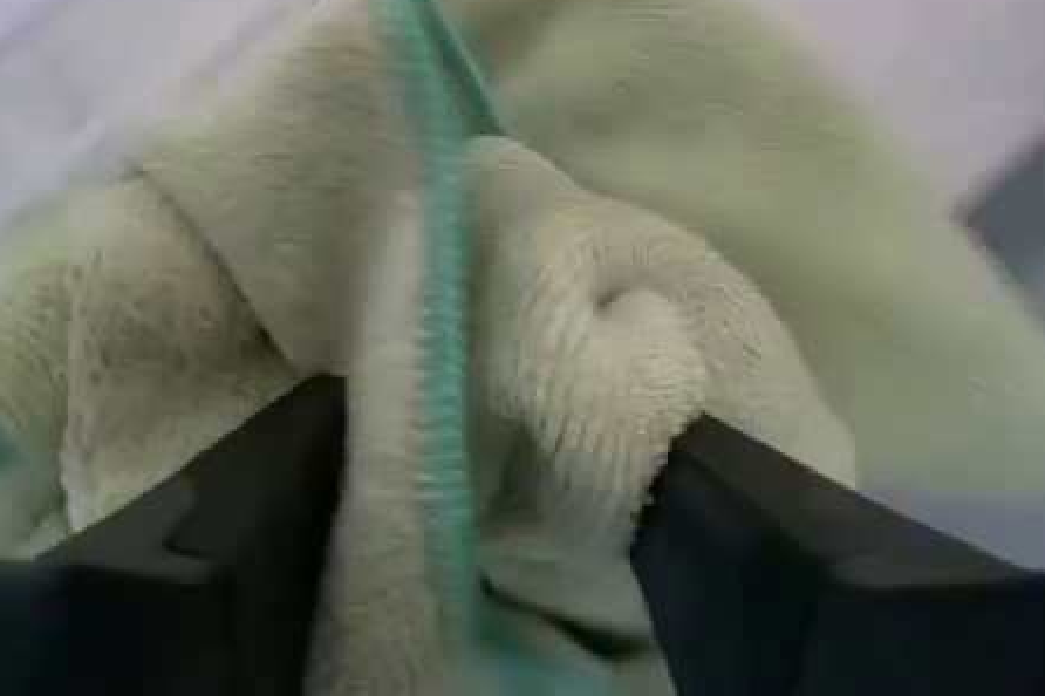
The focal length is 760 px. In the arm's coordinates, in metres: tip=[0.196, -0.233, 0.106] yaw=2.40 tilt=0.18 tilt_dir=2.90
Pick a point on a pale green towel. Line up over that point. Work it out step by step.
Pale green towel: at (579, 380)
Spot straight below the gripper: (481, 413)
Offset right in the image ≈ 0.004 m
Offset up in the image ≈ 0.017 m
Image right, in the arm's axes = (cos(yaw), sin(yaw)) = (cos(2.40), sin(2.40)) = (-0.737, 0.675)
Image up, in the arm's axes = (-sin(yaw), cos(yaw)) = (-0.675, -0.737)
Move = offset right × image right + offset up × image up = 0.004 × (-0.737, 0.675) + 0.017 × (-0.675, -0.737) = (-0.014, -0.010) m
New position = tip + move = (0.196, -0.233) + (-0.014, -0.010) = (0.182, -0.243) m
Distance to move = √((-0.014)² + (-0.010)²) = 0.017 m
Lined up before moving (within 0.02 m)? 0.017 < 0.02, so yes
